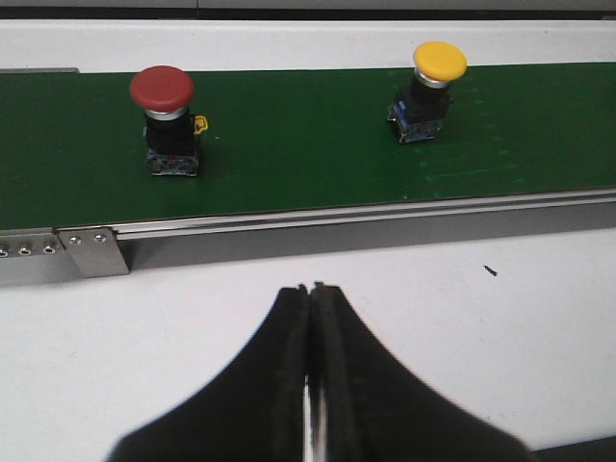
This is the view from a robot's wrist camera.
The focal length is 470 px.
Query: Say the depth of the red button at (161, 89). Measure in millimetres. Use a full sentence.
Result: The z-distance from the camera to the red button at (161, 89) is 291 mm.
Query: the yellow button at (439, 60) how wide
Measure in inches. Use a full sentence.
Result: Side to side, the width of the yellow button at (439, 60) is about 1.4 in.
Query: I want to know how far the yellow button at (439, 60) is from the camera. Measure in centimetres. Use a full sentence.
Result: The camera sees the yellow button at (439, 60) at a depth of 33.5 cm.
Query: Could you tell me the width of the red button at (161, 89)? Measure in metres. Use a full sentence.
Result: A grasp on the red button at (161, 89) requires a jaw opening of about 0.037 m.
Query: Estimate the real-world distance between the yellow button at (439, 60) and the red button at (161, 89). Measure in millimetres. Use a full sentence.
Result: As the crow flies, the yellow button at (439, 60) to the red button at (161, 89) is 191 mm.
